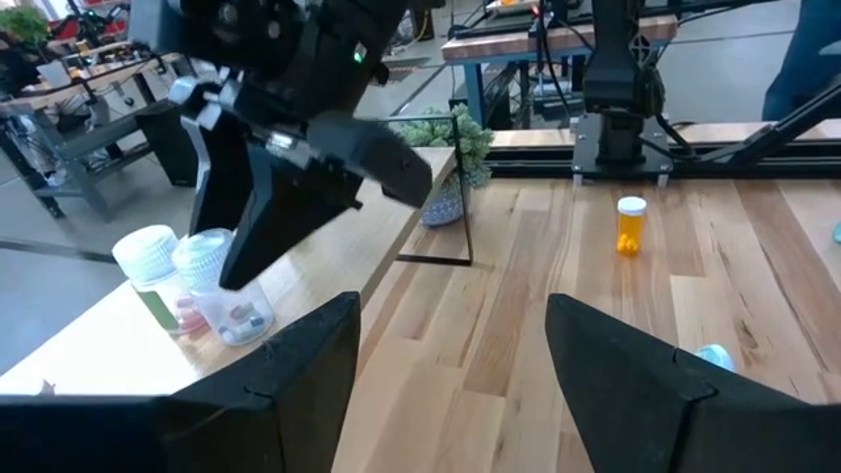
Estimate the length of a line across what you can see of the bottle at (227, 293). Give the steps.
Actual size ~ 6.6 cm
Edges: (196, 235), (253, 340)
Size in the image = sqrt((253 - 196)**2 + (340 - 235)**2) = 119 px
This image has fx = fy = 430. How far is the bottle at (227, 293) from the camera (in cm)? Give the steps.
Depth = focal length * actual size / size in the image = 430 * 6.6 / 119 = 23.8 cm
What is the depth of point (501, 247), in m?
0.52
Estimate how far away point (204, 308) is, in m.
0.23
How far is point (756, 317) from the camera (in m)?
0.37
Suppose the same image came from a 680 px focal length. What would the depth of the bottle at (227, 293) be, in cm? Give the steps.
Depth = focal length * actual size / size in the image = 680 * 6.6 / 119 = 37.7 cm
